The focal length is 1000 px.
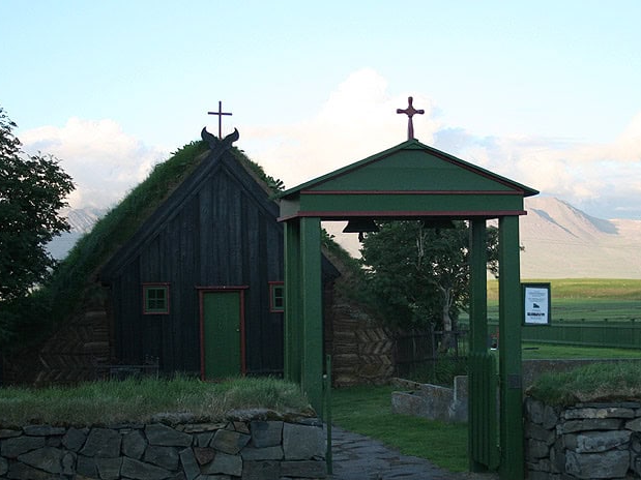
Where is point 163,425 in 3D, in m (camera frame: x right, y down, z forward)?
(-1.44, 1.70, 9.22)

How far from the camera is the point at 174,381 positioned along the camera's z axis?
10.2 meters

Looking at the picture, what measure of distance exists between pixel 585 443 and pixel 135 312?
53.7ft

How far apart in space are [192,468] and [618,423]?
4327 mm

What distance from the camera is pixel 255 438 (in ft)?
30.7

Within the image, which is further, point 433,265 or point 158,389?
point 433,265

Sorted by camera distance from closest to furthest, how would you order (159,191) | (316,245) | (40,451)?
(40,451) < (316,245) < (159,191)

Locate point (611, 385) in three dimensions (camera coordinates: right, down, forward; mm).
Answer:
(3048, 1525, 10329)

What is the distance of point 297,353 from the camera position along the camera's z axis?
1234 cm

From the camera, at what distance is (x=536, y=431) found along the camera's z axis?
36.2 ft

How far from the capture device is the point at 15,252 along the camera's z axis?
22125 mm

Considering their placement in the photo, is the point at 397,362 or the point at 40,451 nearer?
the point at 40,451

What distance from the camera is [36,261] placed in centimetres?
2243

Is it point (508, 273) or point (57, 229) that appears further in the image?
point (57, 229)

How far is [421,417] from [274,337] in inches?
328

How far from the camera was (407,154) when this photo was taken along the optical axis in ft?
38.0

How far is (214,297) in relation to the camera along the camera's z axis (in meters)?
25.2

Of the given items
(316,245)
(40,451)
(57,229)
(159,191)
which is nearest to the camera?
(40,451)

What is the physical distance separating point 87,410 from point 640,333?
3127cm

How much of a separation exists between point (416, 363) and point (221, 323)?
519 cm

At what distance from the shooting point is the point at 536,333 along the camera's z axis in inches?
1897

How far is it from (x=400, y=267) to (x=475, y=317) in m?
12.4

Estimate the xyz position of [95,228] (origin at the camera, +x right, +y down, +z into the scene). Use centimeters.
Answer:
(-603, -32, 2727)
